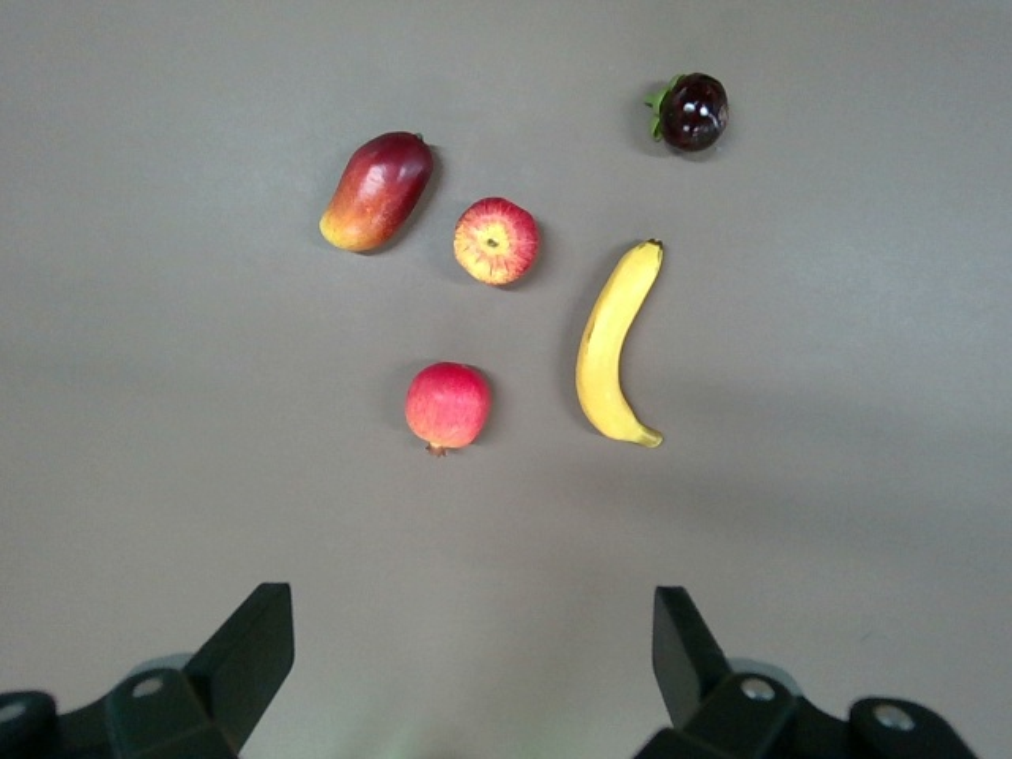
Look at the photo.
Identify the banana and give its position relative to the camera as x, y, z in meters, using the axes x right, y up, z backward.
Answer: (0.094, 0.042, -0.552)
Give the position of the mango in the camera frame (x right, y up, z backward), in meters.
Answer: (-0.117, 0.169, -0.526)
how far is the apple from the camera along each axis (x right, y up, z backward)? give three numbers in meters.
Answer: (-0.012, 0.122, -0.516)
